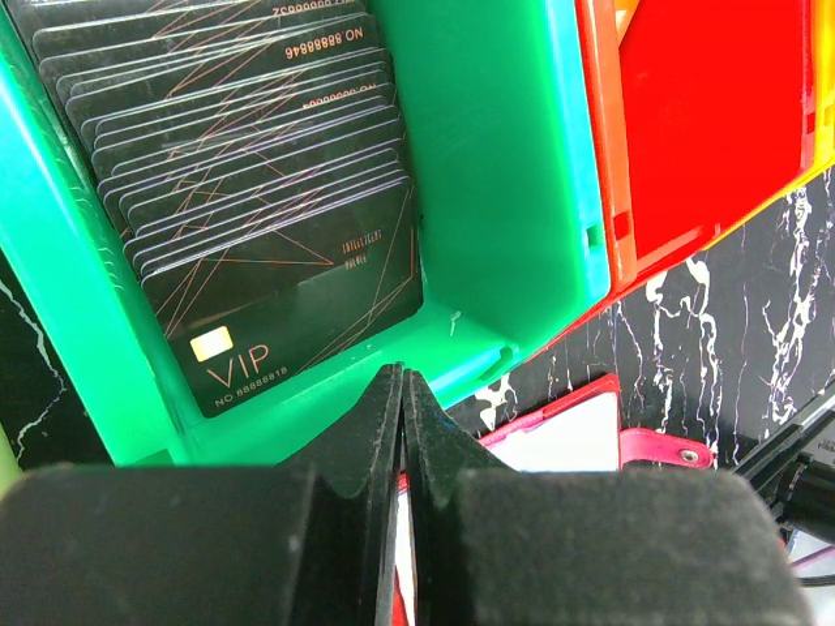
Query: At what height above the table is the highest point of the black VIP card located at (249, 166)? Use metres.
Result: 0.016 meters
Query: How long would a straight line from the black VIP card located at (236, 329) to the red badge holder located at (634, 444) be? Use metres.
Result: 0.243 meters
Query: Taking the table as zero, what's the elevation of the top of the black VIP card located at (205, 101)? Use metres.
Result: 0.018 meters
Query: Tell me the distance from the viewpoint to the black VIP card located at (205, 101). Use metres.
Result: 0.134 meters
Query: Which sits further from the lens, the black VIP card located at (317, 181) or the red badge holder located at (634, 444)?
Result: the red badge holder
